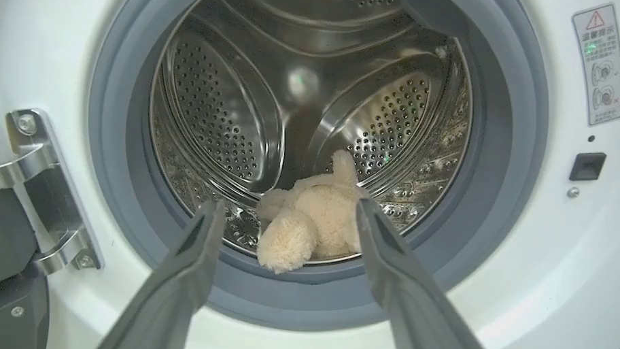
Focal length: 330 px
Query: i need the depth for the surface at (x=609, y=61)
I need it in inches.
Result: About 9 in from the camera.
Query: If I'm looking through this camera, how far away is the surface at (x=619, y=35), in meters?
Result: 0.22 m, roughly.
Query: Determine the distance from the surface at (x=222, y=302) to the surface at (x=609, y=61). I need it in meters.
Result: Best guess: 0.35 m.
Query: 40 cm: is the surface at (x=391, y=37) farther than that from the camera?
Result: yes
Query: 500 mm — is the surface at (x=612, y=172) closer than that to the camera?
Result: yes
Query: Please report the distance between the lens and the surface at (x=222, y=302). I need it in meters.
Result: About 0.31 m.
